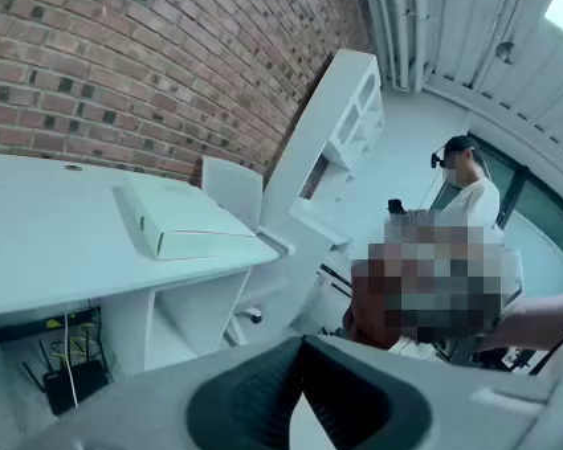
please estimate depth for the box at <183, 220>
Depth: 38.2 cm.
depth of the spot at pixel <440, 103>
The spot at pixel <440, 103> sits about 174.4 cm away.
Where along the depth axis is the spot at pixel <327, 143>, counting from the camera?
I'd estimate 120.9 cm.
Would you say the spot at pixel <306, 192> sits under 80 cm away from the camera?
Nope
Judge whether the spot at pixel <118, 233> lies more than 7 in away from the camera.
Yep
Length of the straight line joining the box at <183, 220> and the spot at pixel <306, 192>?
Close to 150.1 cm.
